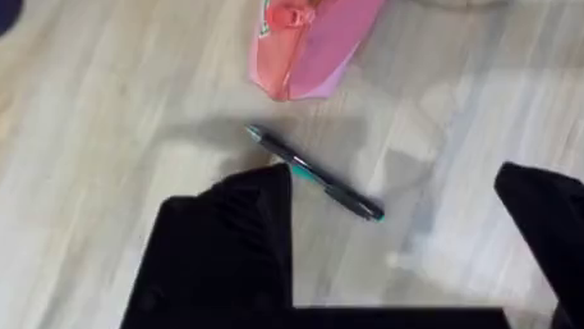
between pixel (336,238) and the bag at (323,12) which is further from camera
Pixel (336,238) lies farther out.
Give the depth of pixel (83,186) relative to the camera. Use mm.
Estimated at 413 millimetres.
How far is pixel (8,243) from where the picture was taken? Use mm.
It's roughly 410 millimetres from the lens.
